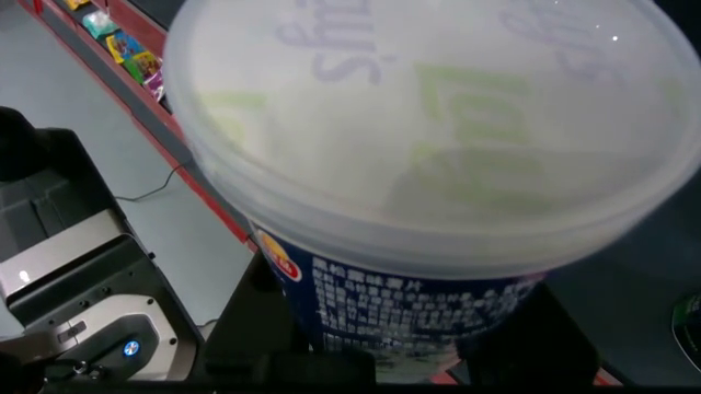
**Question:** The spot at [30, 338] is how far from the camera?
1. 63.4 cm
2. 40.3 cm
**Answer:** 2. 40.3 cm

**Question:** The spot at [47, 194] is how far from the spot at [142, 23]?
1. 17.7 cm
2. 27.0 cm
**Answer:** 2. 27.0 cm

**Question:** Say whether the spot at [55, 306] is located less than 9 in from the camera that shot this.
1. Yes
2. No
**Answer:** 2. No

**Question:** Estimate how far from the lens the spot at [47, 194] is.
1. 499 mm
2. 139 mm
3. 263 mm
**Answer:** 1. 499 mm

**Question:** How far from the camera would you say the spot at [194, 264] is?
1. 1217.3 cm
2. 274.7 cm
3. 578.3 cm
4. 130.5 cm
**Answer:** 4. 130.5 cm

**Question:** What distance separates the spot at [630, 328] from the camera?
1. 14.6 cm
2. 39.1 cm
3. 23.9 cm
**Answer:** 3. 23.9 cm

